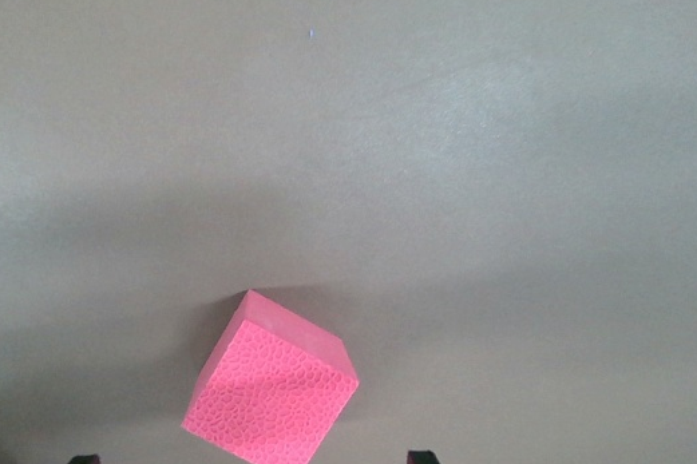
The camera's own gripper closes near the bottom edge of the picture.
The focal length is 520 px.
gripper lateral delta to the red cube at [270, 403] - 0.3 cm to the right
